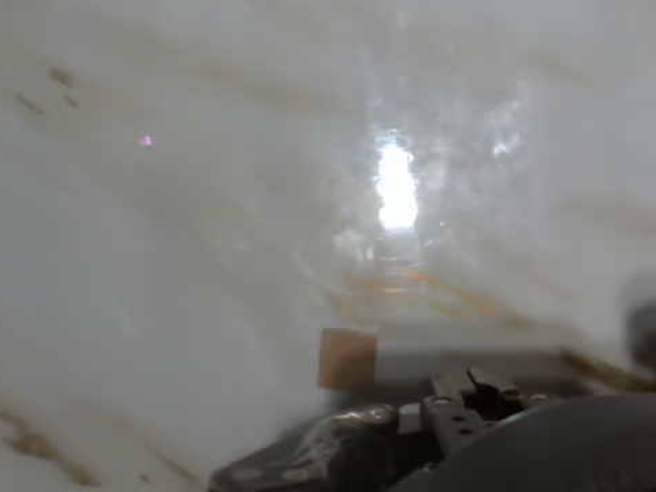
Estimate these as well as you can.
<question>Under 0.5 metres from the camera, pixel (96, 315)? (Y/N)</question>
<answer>Y</answer>
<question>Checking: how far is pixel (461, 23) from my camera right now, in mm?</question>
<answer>241 millimetres</answer>
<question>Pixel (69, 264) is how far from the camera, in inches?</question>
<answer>9.8 inches</answer>
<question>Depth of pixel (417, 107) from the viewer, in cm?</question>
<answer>24.0 centimetres</answer>
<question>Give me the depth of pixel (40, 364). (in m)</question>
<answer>0.249 metres</answer>
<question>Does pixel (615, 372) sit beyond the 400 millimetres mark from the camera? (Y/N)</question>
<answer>N</answer>
